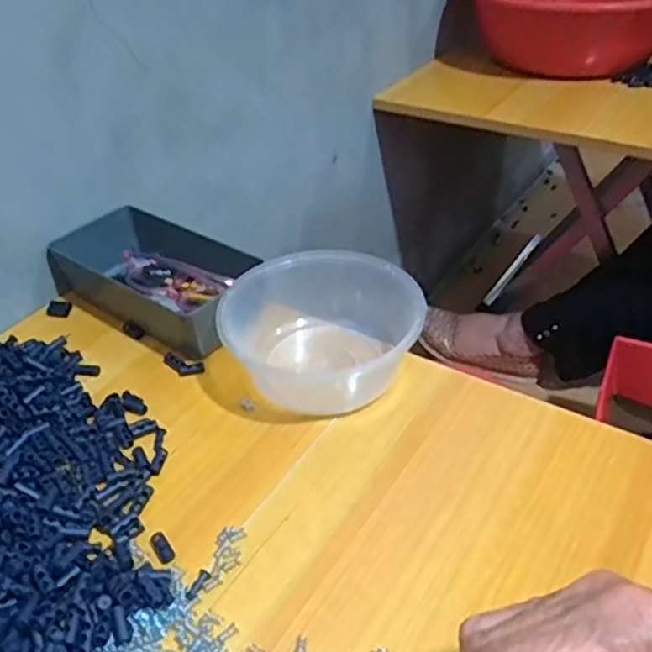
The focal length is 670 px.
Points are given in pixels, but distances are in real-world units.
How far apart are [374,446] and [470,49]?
2.730 ft

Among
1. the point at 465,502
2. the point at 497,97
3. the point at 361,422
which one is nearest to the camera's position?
the point at 465,502

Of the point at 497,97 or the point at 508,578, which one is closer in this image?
the point at 508,578

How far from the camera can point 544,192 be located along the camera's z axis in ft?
5.611

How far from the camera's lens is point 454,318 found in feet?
4.008

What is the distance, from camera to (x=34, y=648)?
33.6cm

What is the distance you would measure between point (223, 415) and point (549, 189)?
1.451m

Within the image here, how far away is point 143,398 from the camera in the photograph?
0.490 meters

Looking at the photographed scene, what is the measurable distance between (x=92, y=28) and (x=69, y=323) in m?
0.242

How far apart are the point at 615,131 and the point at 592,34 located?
13.4 centimetres

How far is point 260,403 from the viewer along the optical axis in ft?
1.570

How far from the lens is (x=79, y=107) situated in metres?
0.565

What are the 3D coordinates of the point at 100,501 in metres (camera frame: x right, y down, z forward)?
(-0.140, 0.109, 0.415)

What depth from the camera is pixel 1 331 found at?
1.829 ft

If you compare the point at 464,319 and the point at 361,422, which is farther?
the point at 464,319

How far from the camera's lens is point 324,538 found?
39.5 cm

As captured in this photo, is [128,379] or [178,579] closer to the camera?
[178,579]

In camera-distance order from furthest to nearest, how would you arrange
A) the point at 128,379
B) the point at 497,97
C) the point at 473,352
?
the point at 473,352, the point at 497,97, the point at 128,379

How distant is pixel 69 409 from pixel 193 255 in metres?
0.236

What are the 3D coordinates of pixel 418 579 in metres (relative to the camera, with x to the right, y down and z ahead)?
(0.051, 0.141, 0.371)

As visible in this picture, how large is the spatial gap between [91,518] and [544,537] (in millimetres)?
269

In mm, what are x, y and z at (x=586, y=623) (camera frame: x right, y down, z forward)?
(81, 93, 209)

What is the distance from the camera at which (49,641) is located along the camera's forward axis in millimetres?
337
